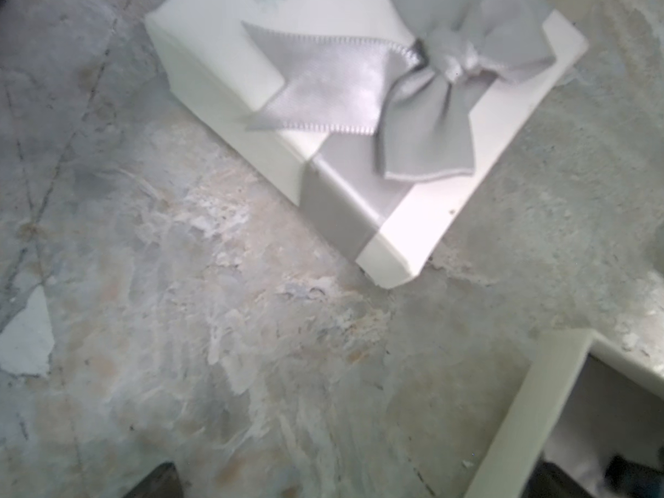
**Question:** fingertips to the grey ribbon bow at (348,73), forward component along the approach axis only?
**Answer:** Something like 0.024 metres.

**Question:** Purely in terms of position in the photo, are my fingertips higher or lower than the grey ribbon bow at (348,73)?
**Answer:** The fingertips are lower in the photo.

